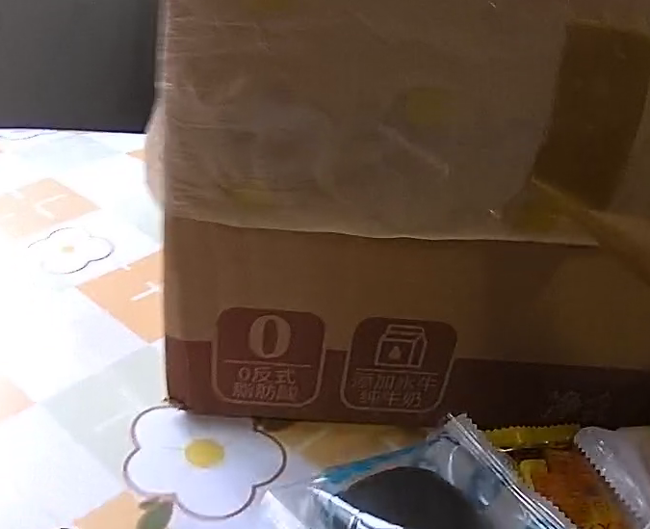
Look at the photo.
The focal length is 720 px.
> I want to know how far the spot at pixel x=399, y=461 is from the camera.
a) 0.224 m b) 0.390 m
a
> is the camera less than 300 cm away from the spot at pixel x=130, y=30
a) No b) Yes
b
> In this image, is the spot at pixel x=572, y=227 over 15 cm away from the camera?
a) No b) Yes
b
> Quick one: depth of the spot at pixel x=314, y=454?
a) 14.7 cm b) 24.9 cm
b
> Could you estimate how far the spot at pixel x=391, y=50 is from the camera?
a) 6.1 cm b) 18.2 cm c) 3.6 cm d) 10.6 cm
b
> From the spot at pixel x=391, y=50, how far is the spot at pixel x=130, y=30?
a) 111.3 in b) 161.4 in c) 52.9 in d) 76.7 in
c
